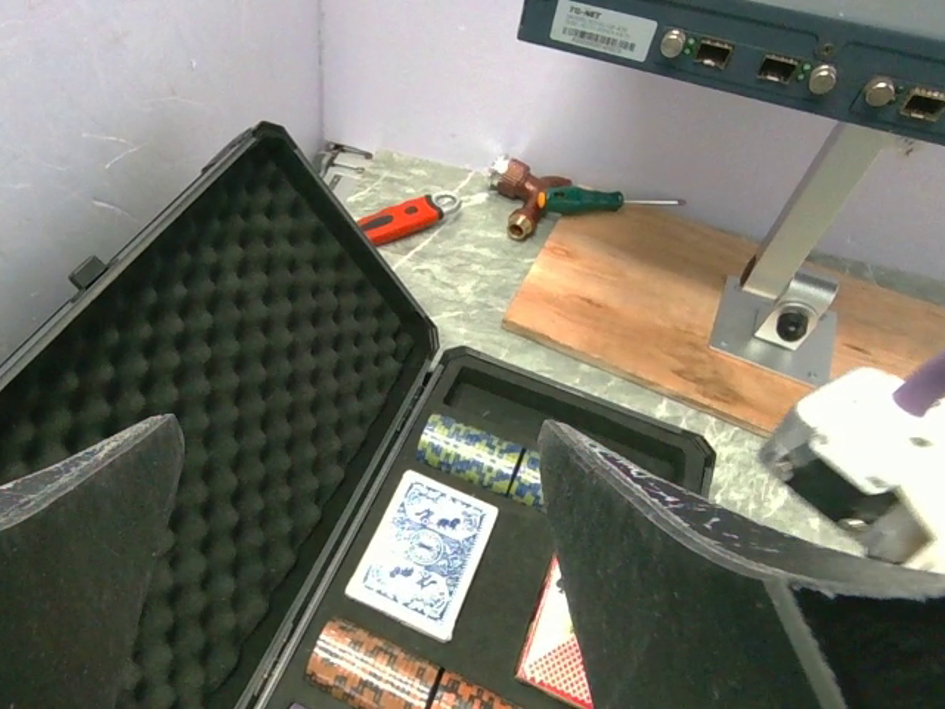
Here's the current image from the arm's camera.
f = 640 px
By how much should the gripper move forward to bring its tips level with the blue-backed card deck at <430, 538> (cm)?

8.5

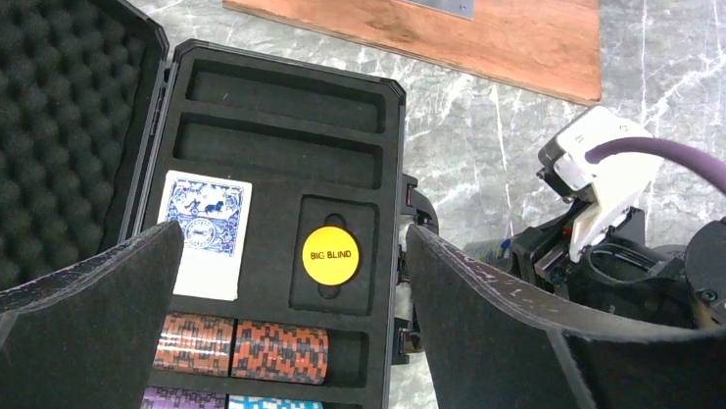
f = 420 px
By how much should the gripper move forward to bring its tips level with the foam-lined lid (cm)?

16.5

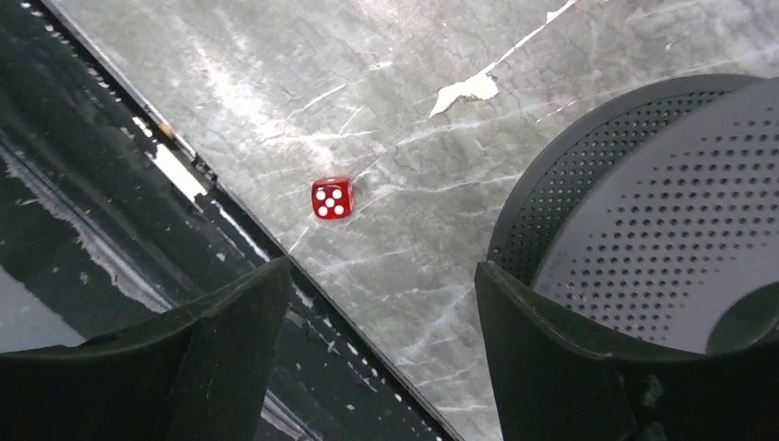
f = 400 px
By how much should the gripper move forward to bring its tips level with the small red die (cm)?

4.7

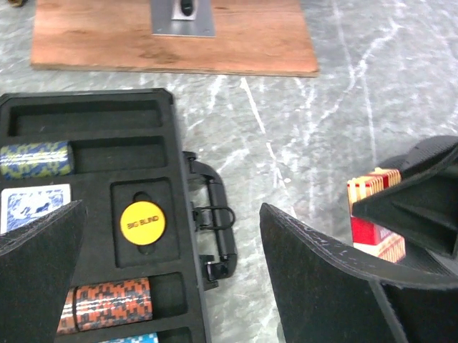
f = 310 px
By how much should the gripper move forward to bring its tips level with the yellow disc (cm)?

9.4

